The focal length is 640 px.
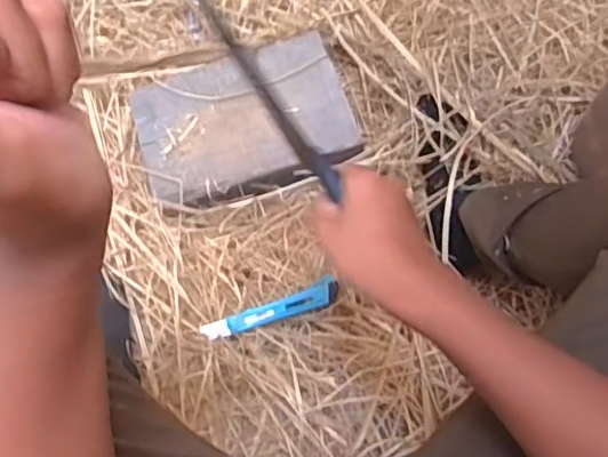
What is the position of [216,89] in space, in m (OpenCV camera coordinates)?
(-0.115, -0.183, 0.838)

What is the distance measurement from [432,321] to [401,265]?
0.043m

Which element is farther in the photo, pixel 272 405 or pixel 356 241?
pixel 272 405

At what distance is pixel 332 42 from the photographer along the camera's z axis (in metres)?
0.893

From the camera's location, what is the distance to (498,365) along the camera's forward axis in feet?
1.335

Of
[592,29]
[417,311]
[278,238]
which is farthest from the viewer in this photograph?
[592,29]

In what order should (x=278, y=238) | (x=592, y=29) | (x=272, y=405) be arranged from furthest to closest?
1. (x=592, y=29)
2. (x=278, y=238)
3. (x=272, y=405)

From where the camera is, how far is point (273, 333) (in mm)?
770

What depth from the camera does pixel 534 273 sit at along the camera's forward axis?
67.0 cm

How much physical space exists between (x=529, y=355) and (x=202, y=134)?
55.0 cm

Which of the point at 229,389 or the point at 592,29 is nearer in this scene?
the point at 229,389

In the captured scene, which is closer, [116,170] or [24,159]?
[24,159]

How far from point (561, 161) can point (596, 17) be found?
0.789 feet

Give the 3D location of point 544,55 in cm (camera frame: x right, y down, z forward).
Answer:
(34.3, -24.7, 90.6)

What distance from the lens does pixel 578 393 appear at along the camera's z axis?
383 millimetres

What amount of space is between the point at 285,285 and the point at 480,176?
31.0cm

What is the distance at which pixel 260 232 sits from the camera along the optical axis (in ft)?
2.679

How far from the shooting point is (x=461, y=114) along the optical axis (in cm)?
84.4

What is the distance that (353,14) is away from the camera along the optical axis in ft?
2.963

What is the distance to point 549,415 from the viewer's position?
38.8cm

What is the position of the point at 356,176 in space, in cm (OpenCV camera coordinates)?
(4.0, -4.0, 49.3)

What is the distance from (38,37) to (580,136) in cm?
76.0

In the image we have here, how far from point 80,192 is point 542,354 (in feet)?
1.004
